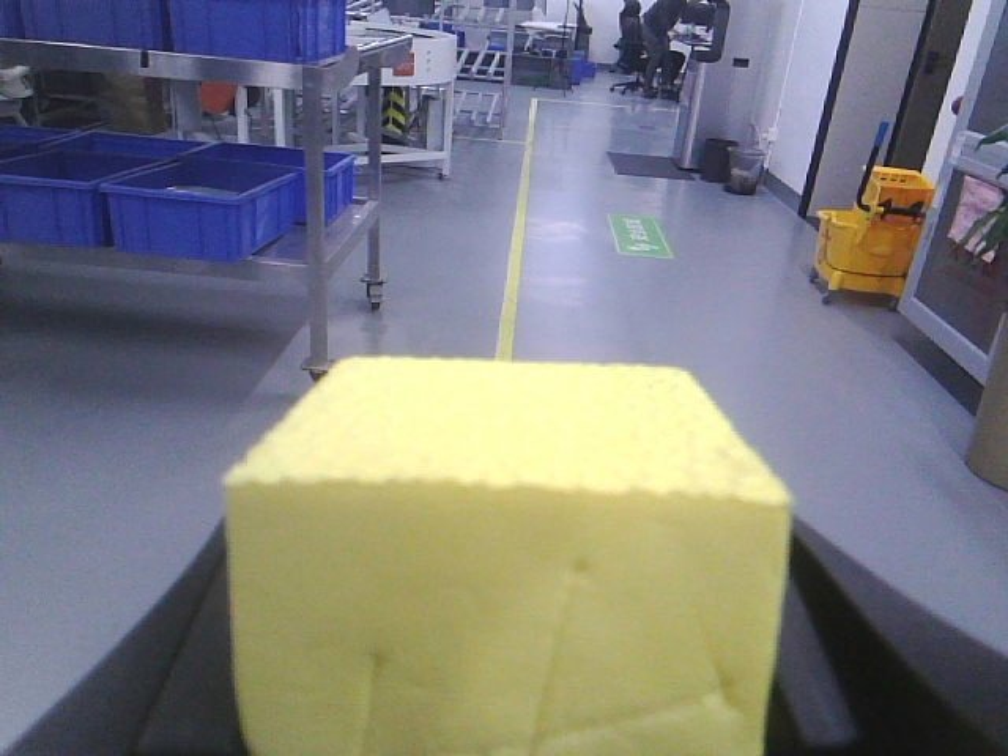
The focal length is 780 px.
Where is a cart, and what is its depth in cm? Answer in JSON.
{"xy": [317, 189], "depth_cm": 194.5}
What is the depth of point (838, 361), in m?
2.678
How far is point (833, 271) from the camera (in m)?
3.246
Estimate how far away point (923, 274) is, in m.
2.725
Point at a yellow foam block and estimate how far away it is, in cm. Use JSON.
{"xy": [509, 552], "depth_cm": 7.2}
